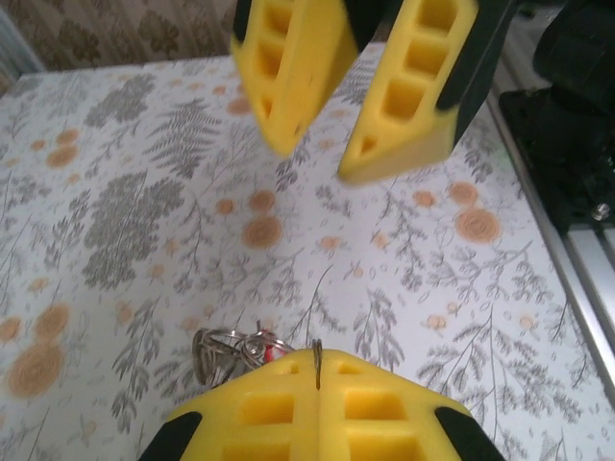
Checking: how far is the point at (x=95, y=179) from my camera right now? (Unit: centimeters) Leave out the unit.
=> 44.1
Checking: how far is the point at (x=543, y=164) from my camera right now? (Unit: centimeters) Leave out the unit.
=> 36.8
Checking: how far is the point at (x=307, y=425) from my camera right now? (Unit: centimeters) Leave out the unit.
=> 6.0
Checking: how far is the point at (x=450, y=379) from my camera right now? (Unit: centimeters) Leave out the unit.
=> 26.7
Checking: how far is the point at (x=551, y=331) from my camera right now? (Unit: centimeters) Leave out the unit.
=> 27.9
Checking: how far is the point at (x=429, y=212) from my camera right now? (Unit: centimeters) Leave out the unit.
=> 35.9
